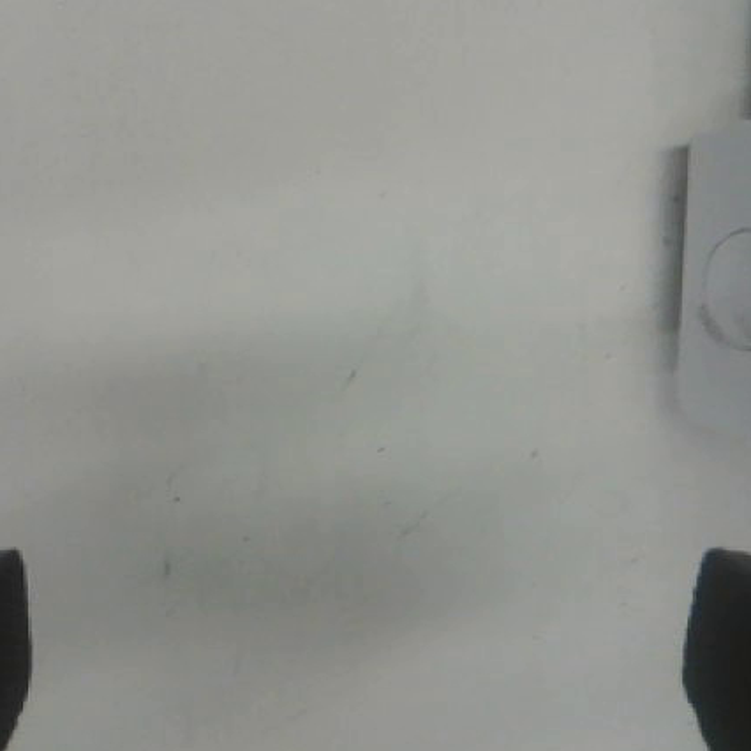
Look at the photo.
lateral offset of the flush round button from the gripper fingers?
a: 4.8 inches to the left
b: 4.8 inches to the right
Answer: b
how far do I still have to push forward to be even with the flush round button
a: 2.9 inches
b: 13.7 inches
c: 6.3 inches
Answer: c
